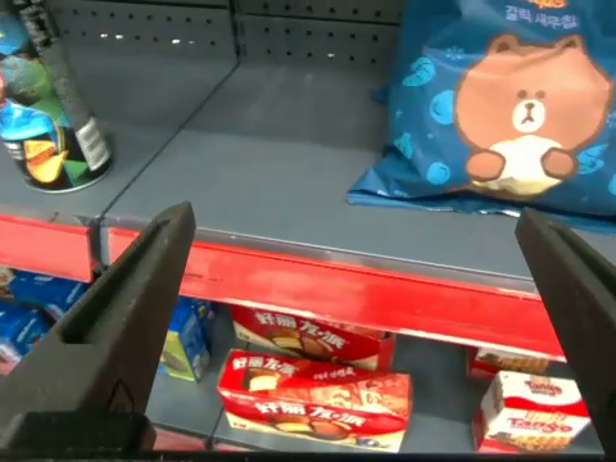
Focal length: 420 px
1. Need depth of the blue chips bag near (517, 109) from the camera. I need it in metres. Tell me briefly.
0.241 m.
2. Is pixel (141, 67) nearer the camera than pixel (561, 57) is?
no
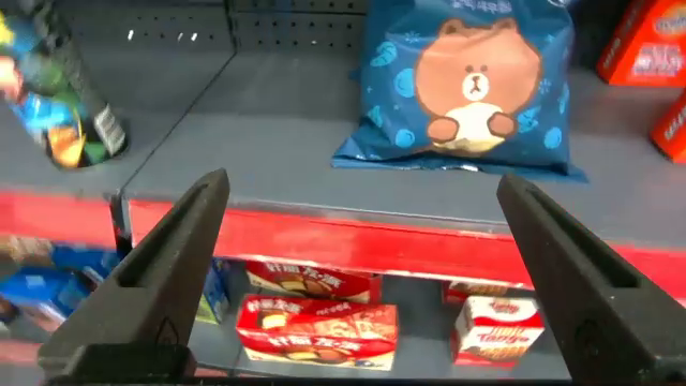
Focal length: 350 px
3. Need depth of pixel (541, 264) from the camera. I need it in metres. Tell me briefly.
0.095 m.
4. Is pixel (205, 77) nearer the camera than the bear-print bag near (461, 87) is?
no
